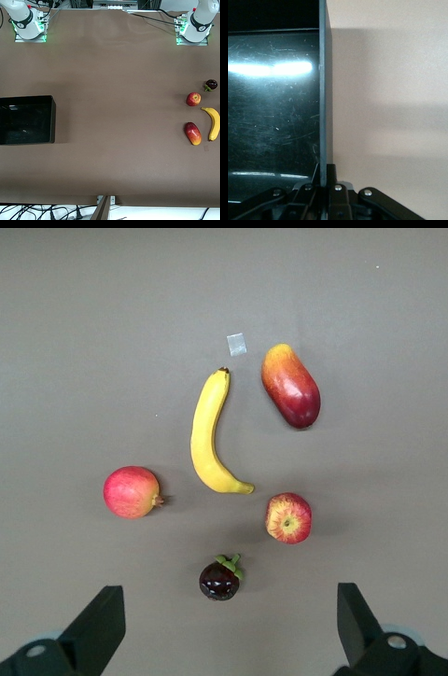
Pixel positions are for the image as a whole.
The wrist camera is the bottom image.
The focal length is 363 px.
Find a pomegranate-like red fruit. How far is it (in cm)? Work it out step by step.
Position in the image: (133, 491)
Opposite edges: (105, 500), (159, 484)
Apparent size = √((159 - 105)² + (500 - 484)²) = 56 px
True size ≈ 7.7 cm
Distance from the camera = focal length · true size / apparent size = 363 · 7.7 / 56 = 49.9 cm
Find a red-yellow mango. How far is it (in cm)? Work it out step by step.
Position in the image: (290, 385)
Opposite edges: (266, 352), (314, 421)
Apparent size = √((314 - 266)² + (421 - 352)²) = 84 px
True size ≈ 11.6 cm
Distance from the camera = focal length · true size / apparent size = 363 · 11.6 / 84 = 50.1 cm
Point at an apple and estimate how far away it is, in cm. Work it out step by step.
Position in the image: (289, 518)
Opposite edges: (288, 493), (288, 543)
Apparent size = 543 - 493 = 50 px
True size ≈ 7.1 cm
Distance from the camera = focal length · true size / apparent size = 363 · 7.1 / 50 = 51.5 cm
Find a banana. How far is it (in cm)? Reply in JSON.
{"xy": [209, 434], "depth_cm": 52.3}
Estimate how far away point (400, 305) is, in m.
0.517
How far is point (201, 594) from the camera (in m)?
0.594
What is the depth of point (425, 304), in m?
0.516
